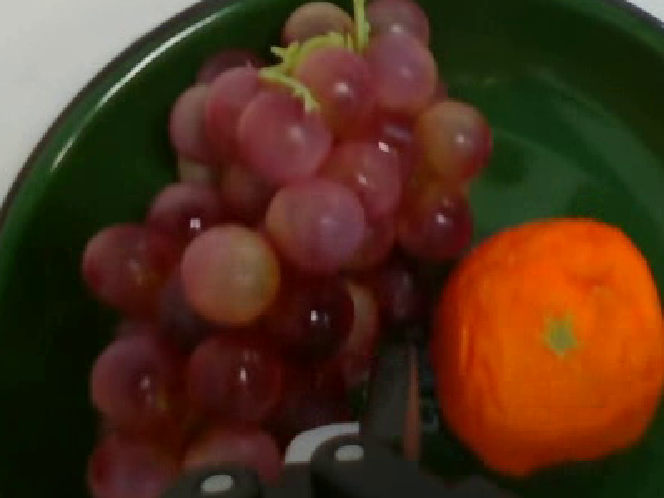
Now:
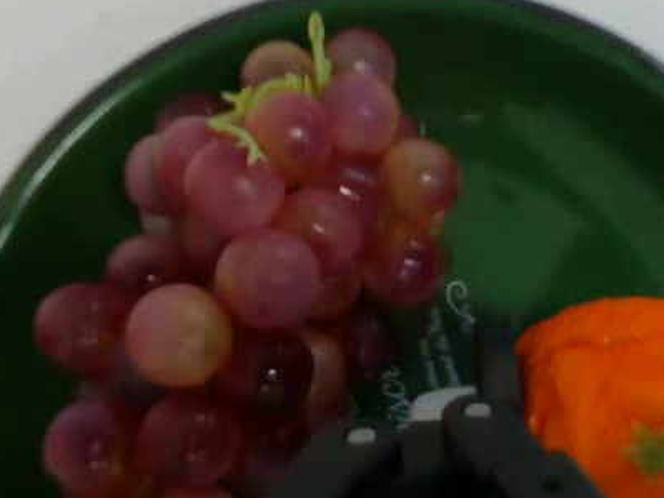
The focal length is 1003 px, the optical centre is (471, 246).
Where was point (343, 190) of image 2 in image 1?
[382, 146]
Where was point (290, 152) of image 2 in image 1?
[335, 106]
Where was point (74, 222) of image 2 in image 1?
[112, 169]
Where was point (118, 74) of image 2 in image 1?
[161, 26]
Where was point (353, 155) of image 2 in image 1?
[393, 112]
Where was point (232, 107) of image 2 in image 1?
[279, 61]
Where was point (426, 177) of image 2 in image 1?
[460, 137]
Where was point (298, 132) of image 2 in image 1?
[344, 87]
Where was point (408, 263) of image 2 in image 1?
[440, 220]
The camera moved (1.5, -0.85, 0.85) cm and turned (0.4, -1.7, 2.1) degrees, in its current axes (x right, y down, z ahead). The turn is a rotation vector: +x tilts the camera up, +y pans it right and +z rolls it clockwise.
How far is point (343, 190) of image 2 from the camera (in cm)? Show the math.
Match in image 1: (382, 146)
Lens distortion: small
Corrected for the turn = (382, 146) rotated by (-0.4, 1.7, -2.1) degrees = (409, 156)
Parallax in x = 409 - 343 = 66 px
Pixels from centre = 409 - 471 = -62 px
Depth = (focal length × move right - pixels from centre × move ahead) / parallax = (1003 × 1.5 - (-62) × 0.85) / 66 = (1504.5 - (-52.7)) / 66 = 1557.2 / 66 = 23.6 cm
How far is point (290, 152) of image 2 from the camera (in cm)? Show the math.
Match in image 1: (335, 106)
Lens distortion: small
Corrected for the turn = (335, 106) rotated by (-0.4, 1.7, -2.1) degrees = (360, 118)
Parallax in x = 360 - 290 = 70 px
Pixels from centre = 360 - 471 = -111 px
Depth = (focal length × move right - pixels from centre × move ahead) / parallax = (1003 × 1.5 - (-111) × 0.85) / 70 = (1504.5 - (-94.35)) / 70 = 1598.85 / 70 = 22.8 cm
